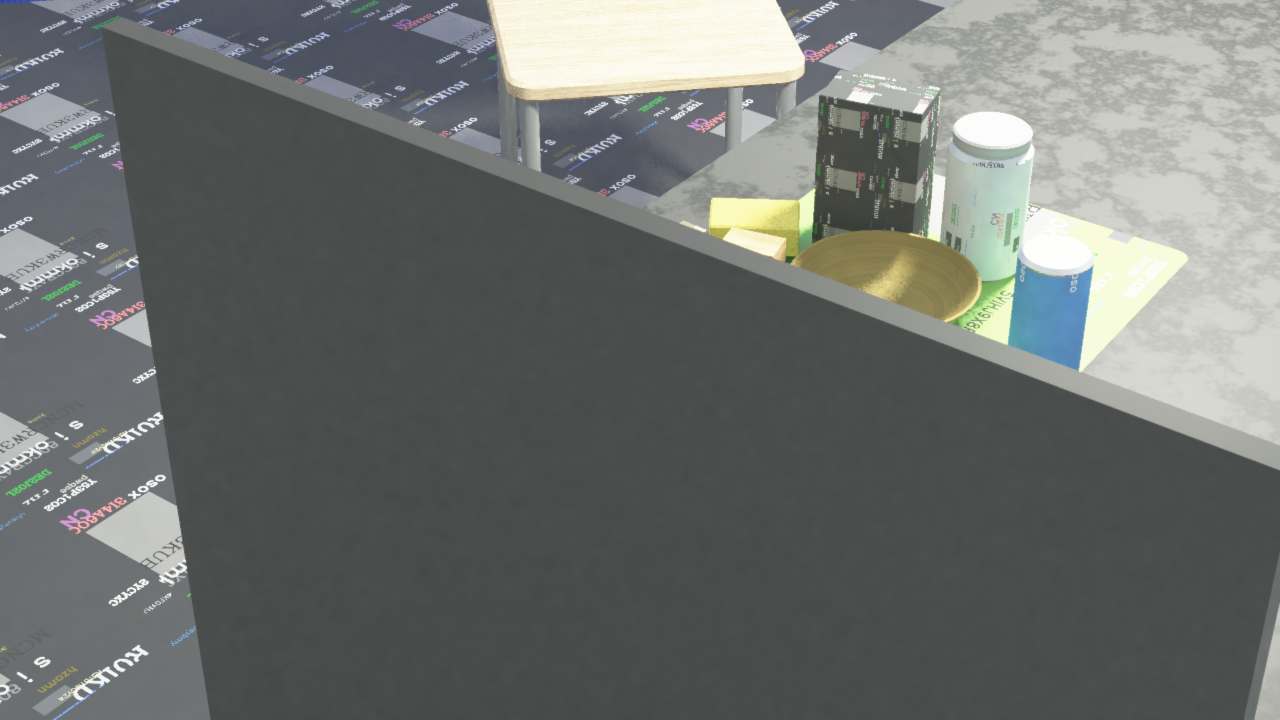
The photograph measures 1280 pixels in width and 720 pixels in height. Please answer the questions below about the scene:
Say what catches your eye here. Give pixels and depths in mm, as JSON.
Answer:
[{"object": "bowl", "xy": [898, 270], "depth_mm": 2004}, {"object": "jar", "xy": [987, 191], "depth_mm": 1943}]

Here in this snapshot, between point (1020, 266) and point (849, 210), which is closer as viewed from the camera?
point (1020, 266)

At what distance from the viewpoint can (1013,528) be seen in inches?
46.00

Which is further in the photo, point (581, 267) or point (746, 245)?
point (746, 245)

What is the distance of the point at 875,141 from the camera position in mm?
1977

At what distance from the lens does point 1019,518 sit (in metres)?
1.162

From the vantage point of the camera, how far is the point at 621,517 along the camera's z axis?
1.375 metres

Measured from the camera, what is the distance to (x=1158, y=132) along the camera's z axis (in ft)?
7.428

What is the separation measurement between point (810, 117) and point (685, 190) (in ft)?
0.709

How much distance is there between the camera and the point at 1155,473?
1090mm

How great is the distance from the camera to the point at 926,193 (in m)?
2.029

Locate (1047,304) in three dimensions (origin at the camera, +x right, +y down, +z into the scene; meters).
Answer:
(0.353, -0.048, 1.808)

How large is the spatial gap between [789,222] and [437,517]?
0.647m

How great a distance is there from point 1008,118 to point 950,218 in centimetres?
10.8

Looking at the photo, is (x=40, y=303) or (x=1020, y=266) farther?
(x=40, y=303)

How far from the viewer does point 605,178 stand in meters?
3.700

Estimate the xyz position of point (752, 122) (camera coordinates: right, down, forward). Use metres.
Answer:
(0.209, -0.442, 3.879)

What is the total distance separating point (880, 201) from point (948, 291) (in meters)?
0.114
